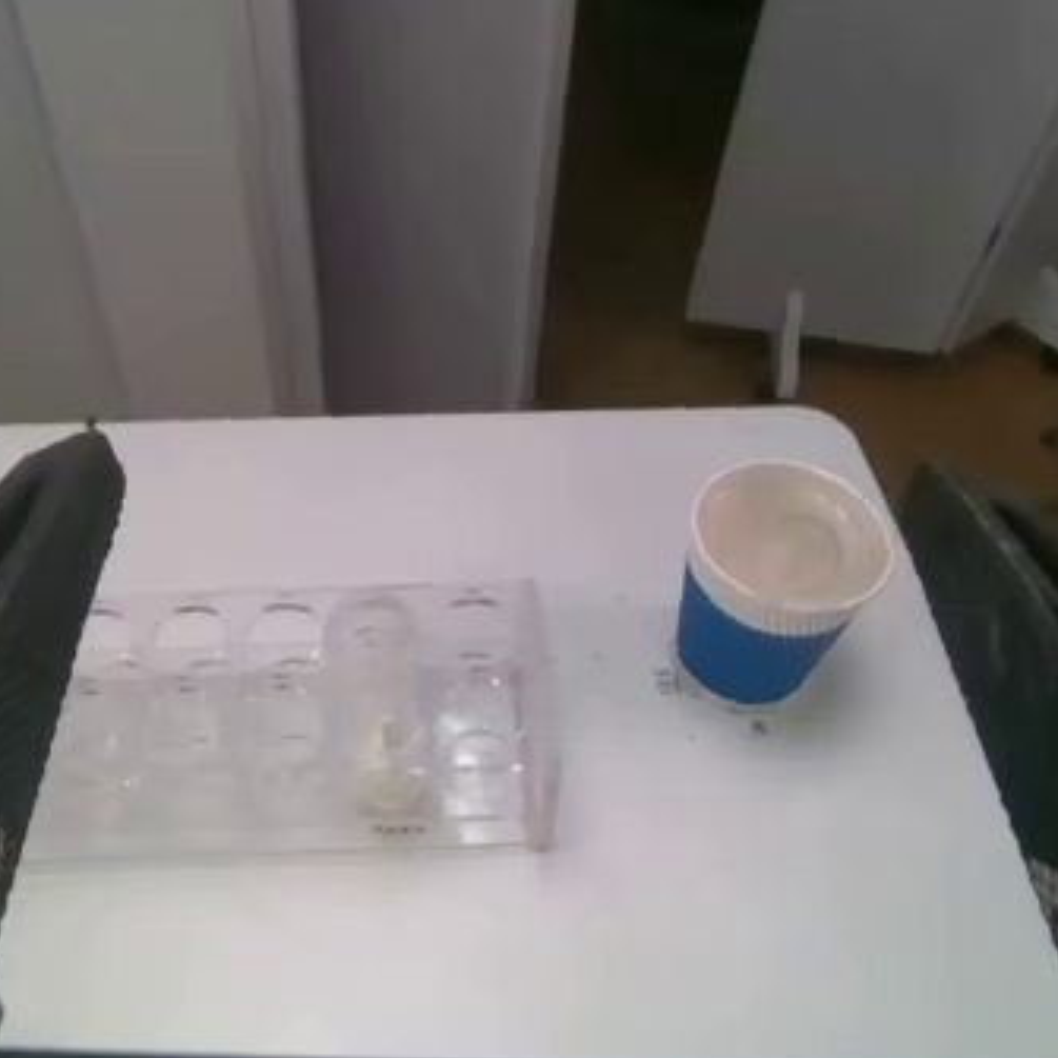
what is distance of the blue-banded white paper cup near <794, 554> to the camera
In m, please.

0.391 m

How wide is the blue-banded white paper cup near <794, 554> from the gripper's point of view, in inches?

2.7 in

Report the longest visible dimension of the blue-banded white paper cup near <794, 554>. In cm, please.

10.1 cm

